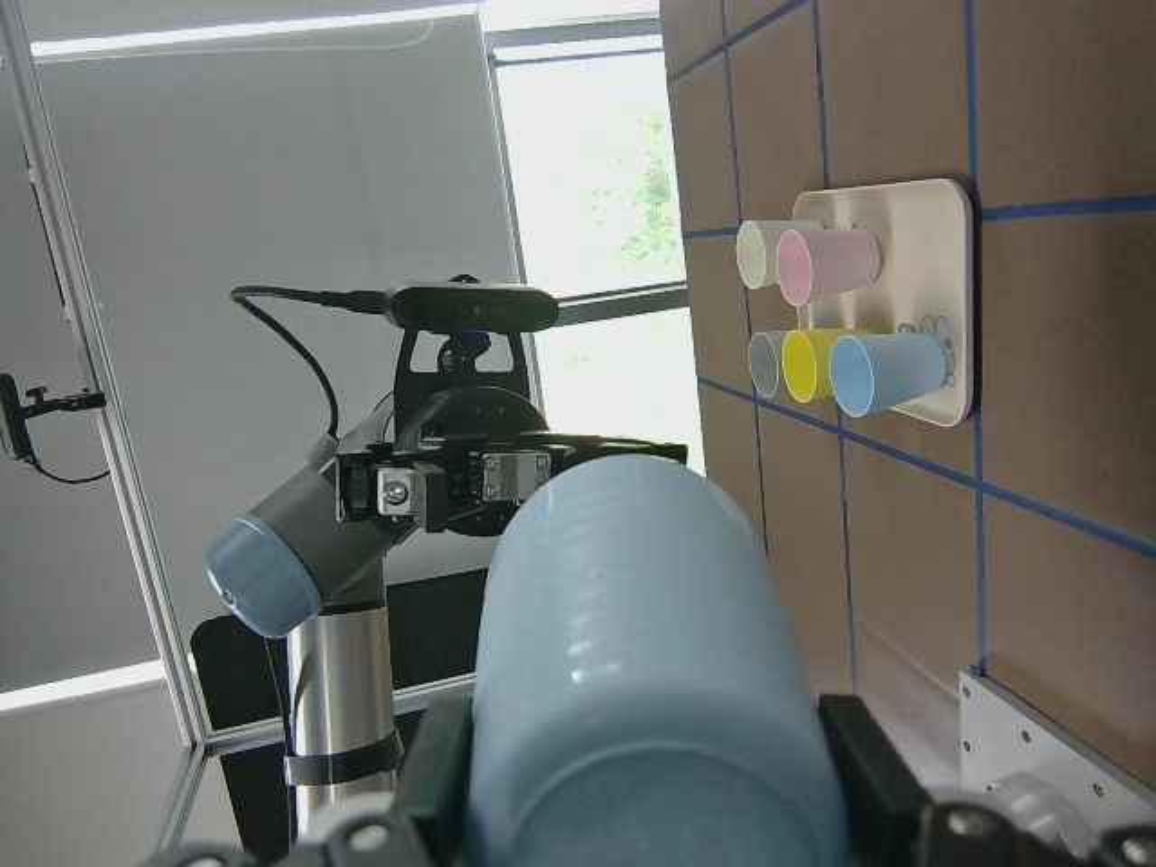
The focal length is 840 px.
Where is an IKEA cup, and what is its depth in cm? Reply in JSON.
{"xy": [804, 347], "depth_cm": 85.8}
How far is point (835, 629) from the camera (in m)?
1.097
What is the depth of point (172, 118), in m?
2.172
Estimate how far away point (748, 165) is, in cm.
109.9
